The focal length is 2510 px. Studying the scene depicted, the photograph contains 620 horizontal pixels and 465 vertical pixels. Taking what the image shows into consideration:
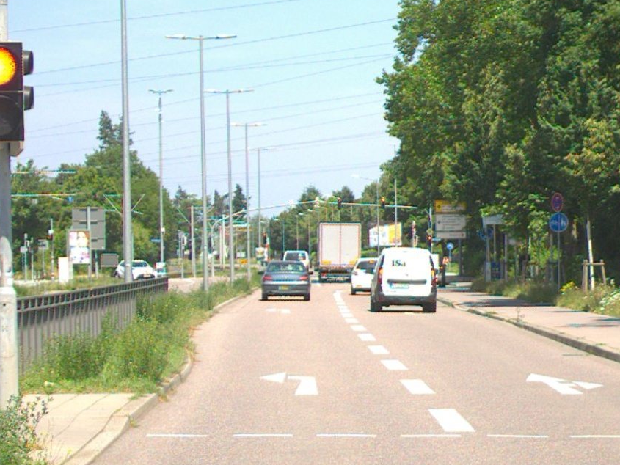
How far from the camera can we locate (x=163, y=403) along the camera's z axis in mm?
23596

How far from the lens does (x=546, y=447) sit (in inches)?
774

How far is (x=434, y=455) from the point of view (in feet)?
61.5

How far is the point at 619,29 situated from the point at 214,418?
48874mm

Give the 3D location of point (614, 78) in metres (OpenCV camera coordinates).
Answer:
(8.48, -4.26, 69.94)

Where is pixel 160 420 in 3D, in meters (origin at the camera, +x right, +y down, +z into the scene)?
(-1.33, 1.67, 22.49)

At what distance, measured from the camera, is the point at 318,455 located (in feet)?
61.2

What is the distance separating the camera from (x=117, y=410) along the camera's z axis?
22285mm

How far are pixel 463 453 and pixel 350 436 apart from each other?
1.70 m

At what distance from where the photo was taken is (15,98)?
729 inches

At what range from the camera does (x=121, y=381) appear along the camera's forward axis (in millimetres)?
26063

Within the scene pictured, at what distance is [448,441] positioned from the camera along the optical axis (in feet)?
66.3

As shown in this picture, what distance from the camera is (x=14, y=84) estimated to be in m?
18.6

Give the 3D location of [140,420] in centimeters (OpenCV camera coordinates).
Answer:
(-144, 159, 2151)

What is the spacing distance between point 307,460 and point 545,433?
3.41m
